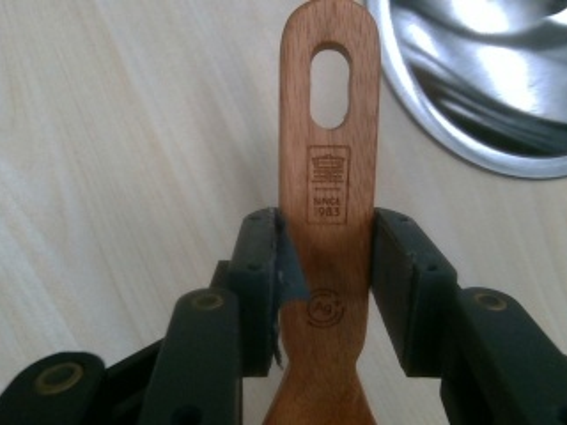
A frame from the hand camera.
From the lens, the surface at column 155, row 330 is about 14.5 cm away.
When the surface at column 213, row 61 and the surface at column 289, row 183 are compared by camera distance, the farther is the surface at column 213, row 61.
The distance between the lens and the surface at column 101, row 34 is 14.5 cm.
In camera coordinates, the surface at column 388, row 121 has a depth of 15.9 cm.
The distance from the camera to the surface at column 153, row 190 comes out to 14.6 cm.
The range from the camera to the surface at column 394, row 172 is 15.9 cm.
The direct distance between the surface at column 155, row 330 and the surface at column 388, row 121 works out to 12.4 cm.
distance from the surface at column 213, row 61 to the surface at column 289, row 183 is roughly 8.7 cm
